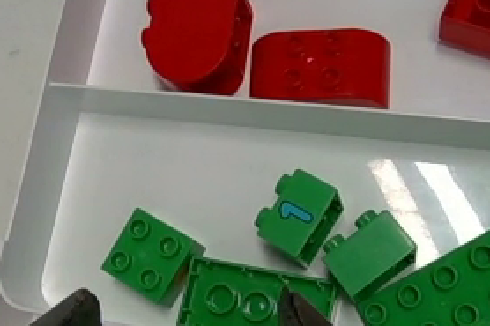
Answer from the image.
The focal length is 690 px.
Cutting the photo along a vertical line between the small green lego at column 363, row 259 and the green lego brick at column 476, row 286, which half, right or left, would the small green lego at column 363, row 259 end up in?
left
Splitting the image with a vertical line between the small green lego at column 363, row 259 and the green lego brick at column 476, row 286, is the green lego brick at column 476, row 286 in the left or right part?
right
